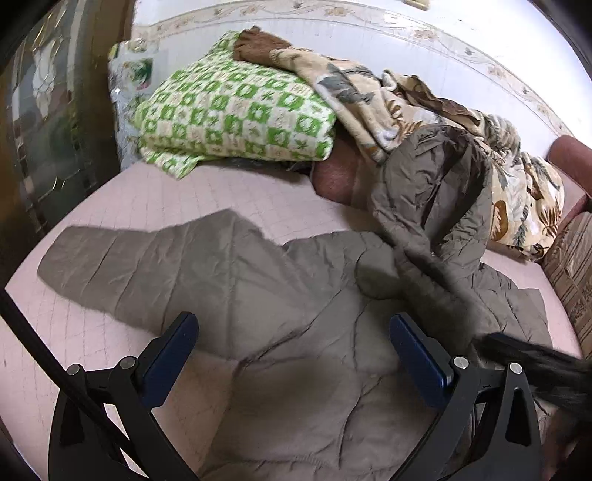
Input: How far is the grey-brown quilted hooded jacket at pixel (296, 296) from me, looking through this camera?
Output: 22.8 cm
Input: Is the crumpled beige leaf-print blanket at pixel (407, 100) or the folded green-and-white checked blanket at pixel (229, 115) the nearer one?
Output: the folded green-and-white checked blanket
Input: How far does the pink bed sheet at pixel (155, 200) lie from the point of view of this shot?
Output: 39.0 cm
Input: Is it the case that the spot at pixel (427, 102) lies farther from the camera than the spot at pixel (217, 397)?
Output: yes
